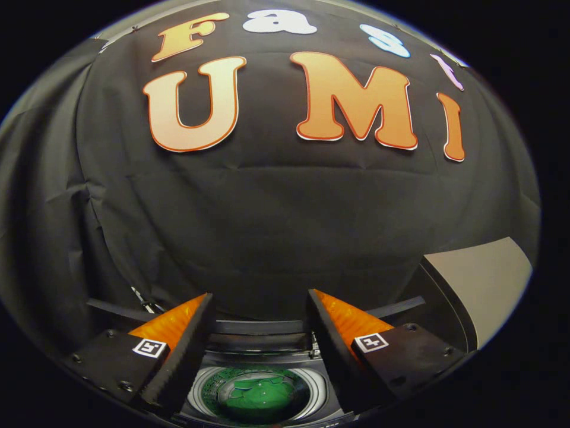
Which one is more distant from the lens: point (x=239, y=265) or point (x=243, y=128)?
Point (x=239, y=265).

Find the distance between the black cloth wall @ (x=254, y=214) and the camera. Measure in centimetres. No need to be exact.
Approximately 53cm.

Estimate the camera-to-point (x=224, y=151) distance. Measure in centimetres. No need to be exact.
Approximately 46cm.

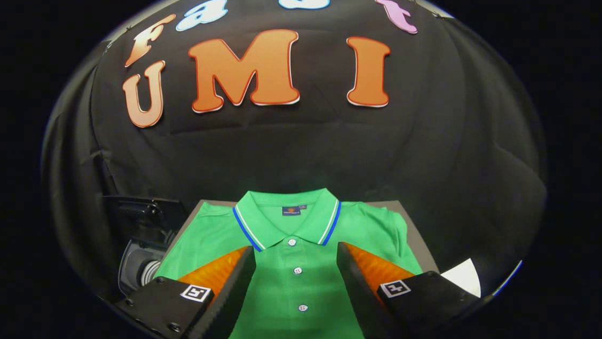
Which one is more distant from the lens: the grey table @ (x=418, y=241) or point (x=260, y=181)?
Point (x=260, y=181).

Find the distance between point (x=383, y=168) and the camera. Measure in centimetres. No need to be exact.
Approximately 67cm.

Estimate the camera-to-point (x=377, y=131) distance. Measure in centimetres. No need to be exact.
Approximately 59cm.

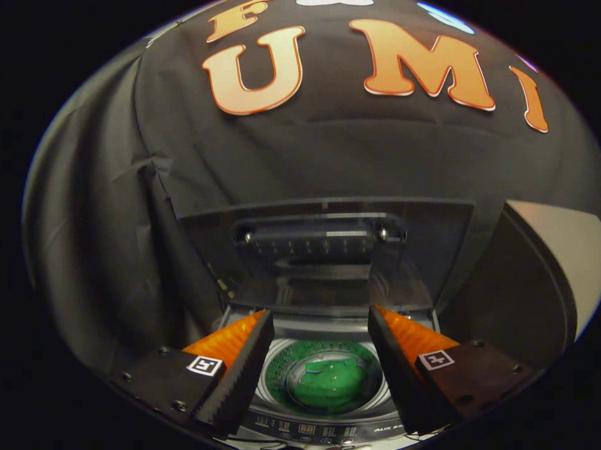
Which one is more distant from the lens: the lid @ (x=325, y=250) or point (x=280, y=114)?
Point (x=280, y=114).

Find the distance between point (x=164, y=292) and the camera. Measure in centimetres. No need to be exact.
Approximately 59cm.

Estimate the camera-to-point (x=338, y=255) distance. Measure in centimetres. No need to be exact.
Approximately 22cm.

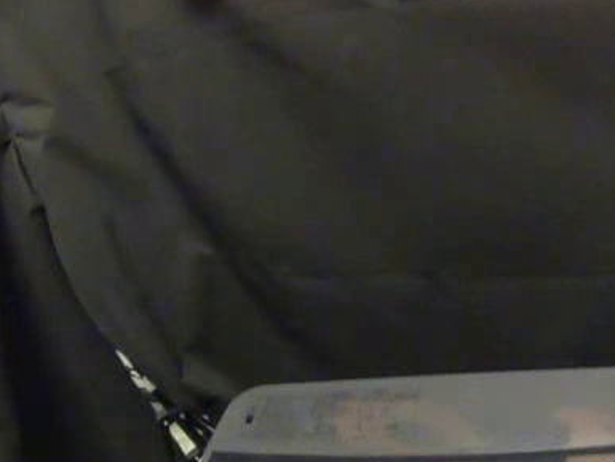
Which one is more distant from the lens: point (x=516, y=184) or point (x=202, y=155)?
Point (x=202, y=155).

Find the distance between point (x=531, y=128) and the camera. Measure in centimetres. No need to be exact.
Approximately 50cm.

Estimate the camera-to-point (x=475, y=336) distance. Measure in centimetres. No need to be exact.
Approximately 66cm.

